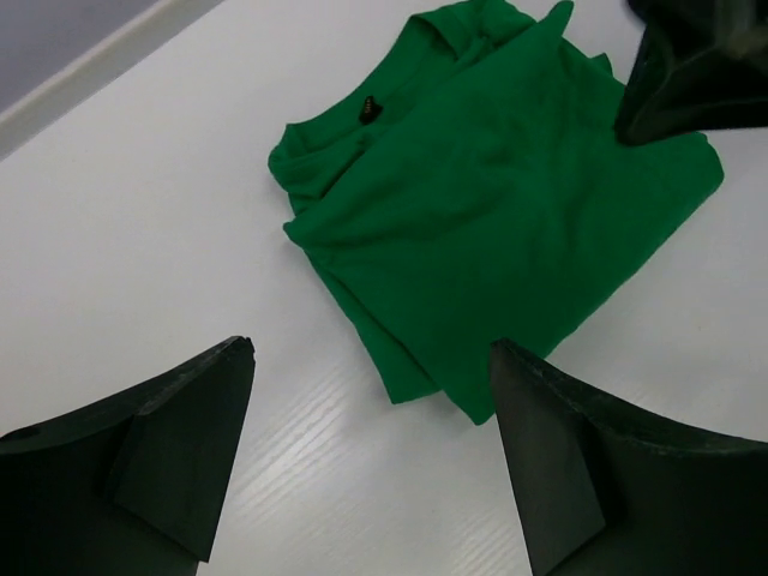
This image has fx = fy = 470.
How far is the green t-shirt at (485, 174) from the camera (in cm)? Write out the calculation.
Real size ≈ 25.0 cm
Opposite edges: (346, 313), (604, 57)
Size in the image = √((604 − 346)² + (313 − 57)²) = 363 px
Depth = focal length × real size / size in the image = 470 × 25.0 / 363 = 32.4 cm
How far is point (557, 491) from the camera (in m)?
0.09
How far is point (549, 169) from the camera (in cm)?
30.6
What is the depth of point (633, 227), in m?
0.29
